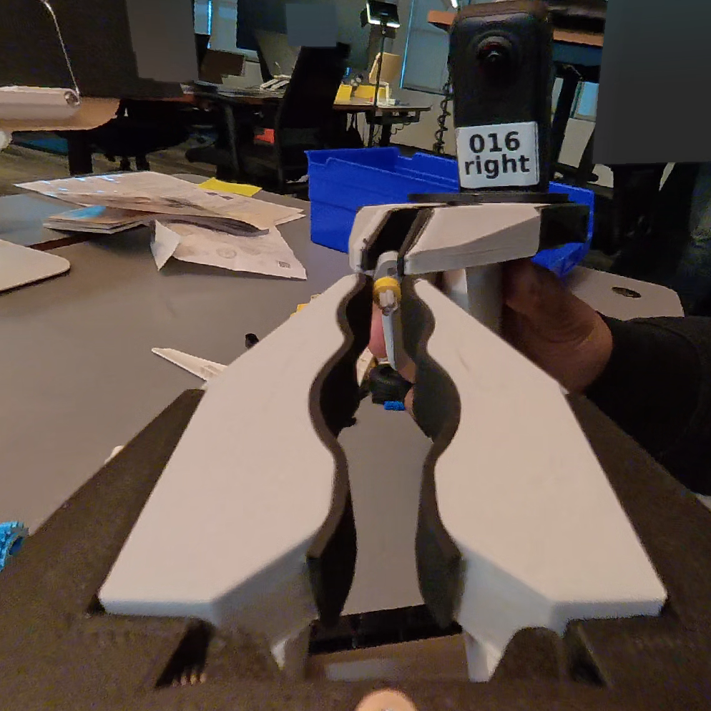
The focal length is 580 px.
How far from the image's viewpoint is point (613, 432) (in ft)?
0.279

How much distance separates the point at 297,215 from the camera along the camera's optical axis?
0.775 metres

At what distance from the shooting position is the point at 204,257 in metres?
0.531

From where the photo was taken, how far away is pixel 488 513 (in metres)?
0.074

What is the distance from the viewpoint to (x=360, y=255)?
149 millimetres

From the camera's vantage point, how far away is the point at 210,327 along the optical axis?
1.455 ft

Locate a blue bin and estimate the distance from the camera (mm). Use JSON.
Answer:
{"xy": [378, 184], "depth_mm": 595}

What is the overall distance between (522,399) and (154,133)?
3107mm

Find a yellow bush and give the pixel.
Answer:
[384,286]

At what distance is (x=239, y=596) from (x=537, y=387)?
5.6 cm

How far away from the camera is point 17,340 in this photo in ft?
1.274

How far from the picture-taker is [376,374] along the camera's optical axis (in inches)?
14.16

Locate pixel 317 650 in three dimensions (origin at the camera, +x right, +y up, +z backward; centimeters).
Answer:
(-1.1, -9.8, -19.7)

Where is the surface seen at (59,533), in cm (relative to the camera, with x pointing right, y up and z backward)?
(-3.6, -2.2, -7.5)
